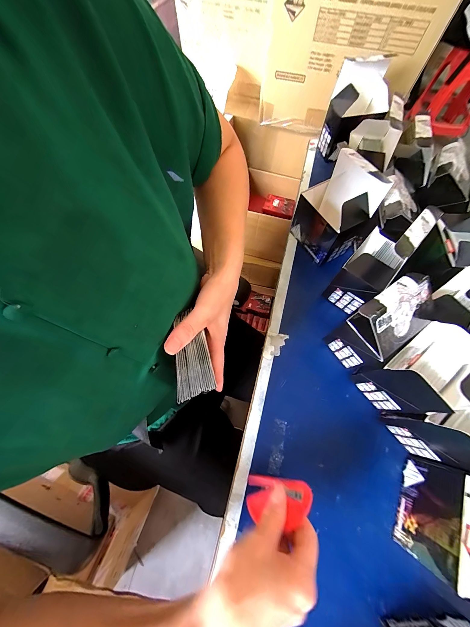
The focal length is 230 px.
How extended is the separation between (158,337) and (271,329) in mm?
221

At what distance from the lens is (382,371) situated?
29.7 cm

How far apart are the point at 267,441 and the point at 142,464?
0.940ft

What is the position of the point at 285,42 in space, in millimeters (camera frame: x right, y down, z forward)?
(111, -594, 503)

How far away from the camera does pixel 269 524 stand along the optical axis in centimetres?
23.1

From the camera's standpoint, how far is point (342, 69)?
52.2cm

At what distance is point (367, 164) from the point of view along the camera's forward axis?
13.16 inches

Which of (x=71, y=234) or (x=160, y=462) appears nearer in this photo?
(x=71, y=234)

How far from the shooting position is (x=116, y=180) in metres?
0.177

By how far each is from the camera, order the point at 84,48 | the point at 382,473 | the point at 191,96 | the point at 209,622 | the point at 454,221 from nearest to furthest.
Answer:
the point at 84,48, the point at 209,622, the point at 191,96, the point at 382,473, the point at 454,221

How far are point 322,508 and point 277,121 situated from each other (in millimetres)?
881

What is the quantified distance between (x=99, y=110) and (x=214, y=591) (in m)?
0.368

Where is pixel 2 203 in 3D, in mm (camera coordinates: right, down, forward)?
(-125, -60, 124)

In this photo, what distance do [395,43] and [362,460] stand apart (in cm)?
90.2

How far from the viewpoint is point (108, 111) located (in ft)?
0.534

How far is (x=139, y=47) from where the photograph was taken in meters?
0.169

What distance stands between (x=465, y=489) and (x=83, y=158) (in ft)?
1.605

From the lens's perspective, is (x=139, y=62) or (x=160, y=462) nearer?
(x=139, y=62)

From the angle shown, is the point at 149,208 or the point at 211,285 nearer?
the point at 149,208

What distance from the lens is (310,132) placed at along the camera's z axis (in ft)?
2.158

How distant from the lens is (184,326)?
0.242 m

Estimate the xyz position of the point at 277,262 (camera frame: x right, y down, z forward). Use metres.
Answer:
(0.166, -0.196, 0.886)

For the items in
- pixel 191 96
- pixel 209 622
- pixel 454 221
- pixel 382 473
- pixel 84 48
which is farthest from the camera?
pixel 454 221
